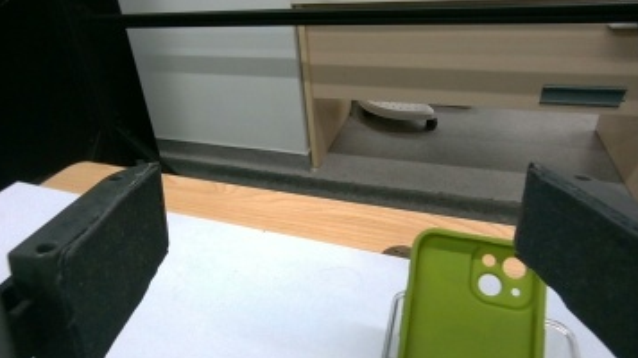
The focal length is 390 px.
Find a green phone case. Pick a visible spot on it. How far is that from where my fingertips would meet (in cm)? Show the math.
Where the fingertips would meet: pixel (336, 176), depth ≈ 11.2 cm
Green phone case: pixel (474, 328), depth ≈ 22.8 cm
Forward = object depth - fingertip depth = 22.8 - 11.2 = 11.6 cm
Right of the fingertips ≈ 9.0 cm
Down from the fingertips ≈ 9.7 cm
Total distance = √(forward² + right² + down²) = √(11.6² + 9.0² + 9.7²) = 17.6 cm
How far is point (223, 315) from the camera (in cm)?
33.5
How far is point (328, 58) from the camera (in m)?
1.421
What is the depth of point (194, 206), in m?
0.508
